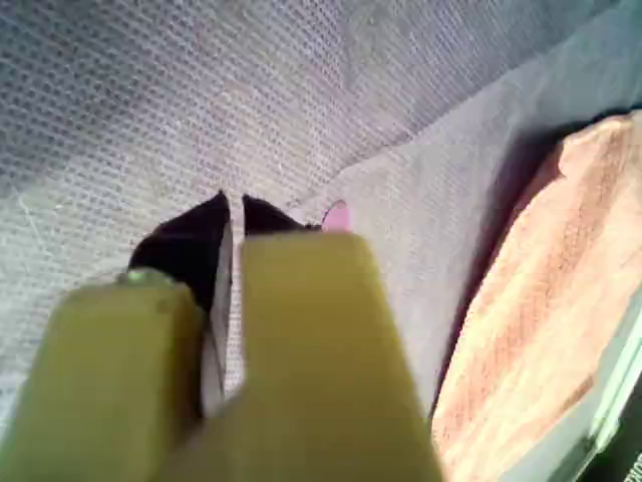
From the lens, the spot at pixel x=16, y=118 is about 7.3 cm away.
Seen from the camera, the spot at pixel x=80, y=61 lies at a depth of 7.5 cm.
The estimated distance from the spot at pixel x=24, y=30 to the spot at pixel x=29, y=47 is 0.2 cm.
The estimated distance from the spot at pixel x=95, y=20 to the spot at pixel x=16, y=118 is 1.8 cm.
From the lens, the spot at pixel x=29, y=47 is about 7.0 cm away.
